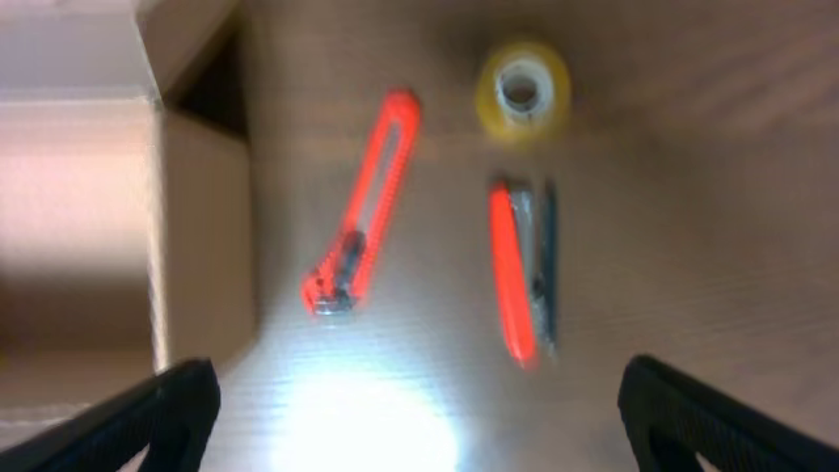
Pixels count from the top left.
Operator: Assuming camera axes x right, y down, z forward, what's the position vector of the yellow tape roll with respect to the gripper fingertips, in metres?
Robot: (0.068, -0.122, 0.174)
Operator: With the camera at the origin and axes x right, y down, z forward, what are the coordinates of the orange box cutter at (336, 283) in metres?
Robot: (-0.051, 0.032, 0.274)
